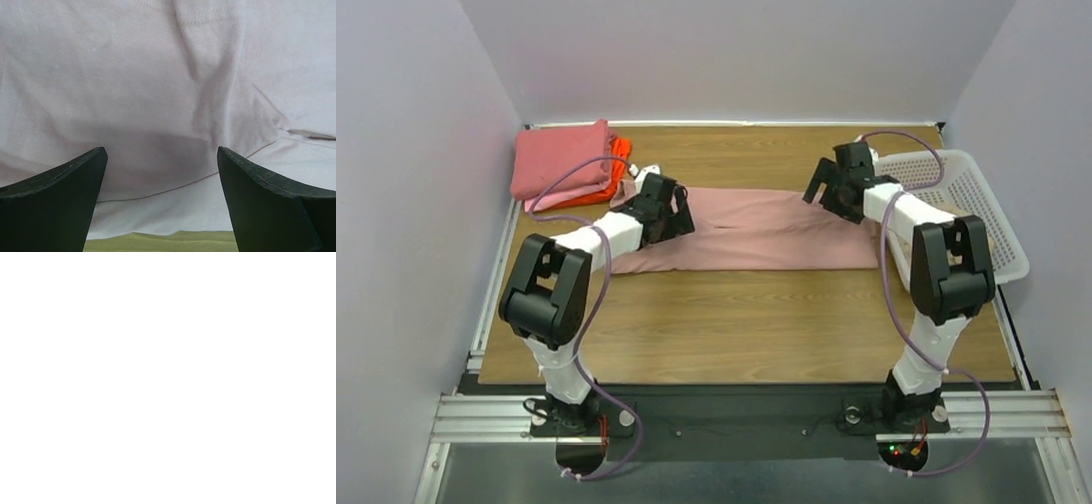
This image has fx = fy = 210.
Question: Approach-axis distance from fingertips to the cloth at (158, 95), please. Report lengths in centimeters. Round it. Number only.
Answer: 4

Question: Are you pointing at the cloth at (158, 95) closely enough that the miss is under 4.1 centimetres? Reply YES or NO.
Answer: YES

